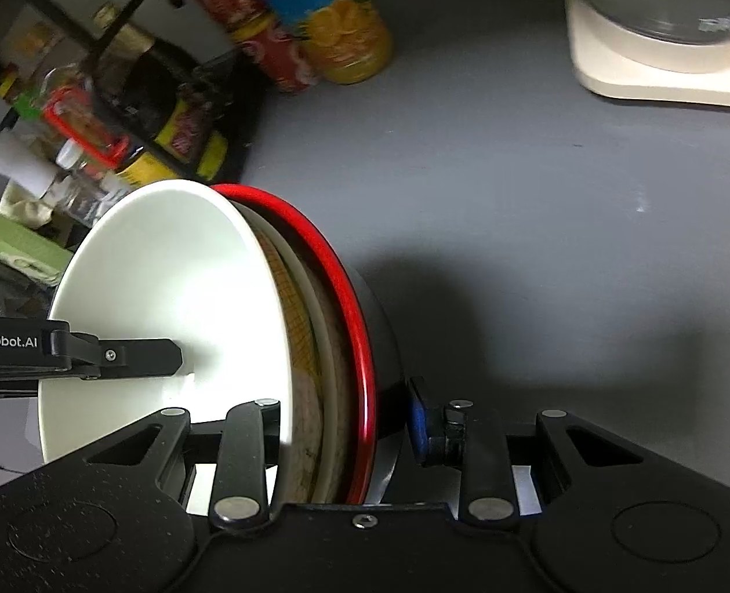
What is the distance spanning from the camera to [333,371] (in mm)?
109

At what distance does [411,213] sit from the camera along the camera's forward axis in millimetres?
296

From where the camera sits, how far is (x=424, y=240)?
0.284 meters

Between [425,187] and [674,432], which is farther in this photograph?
[425,187]

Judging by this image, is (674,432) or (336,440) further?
(674,432)

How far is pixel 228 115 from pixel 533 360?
36.3 centimetres

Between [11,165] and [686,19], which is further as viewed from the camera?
[11,165]

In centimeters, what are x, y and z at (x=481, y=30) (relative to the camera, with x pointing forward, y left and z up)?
(32.6, -10.6, 24.1)

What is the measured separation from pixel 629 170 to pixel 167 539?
0.293 meters

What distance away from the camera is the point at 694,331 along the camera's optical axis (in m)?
0.186

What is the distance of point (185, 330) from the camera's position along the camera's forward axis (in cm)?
18.7

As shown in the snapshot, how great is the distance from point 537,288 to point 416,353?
83mm

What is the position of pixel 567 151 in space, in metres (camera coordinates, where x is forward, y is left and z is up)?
(0.256, -0.137, 0.098)

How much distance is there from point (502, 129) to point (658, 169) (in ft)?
0.383

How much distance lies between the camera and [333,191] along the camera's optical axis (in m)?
0.337

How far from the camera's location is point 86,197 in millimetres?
429

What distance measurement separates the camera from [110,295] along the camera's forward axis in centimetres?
16.3

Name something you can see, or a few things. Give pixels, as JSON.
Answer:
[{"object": "red-rimmed bowl", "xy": [352, 303]}, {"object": "white bowl", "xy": [167, 292]}]
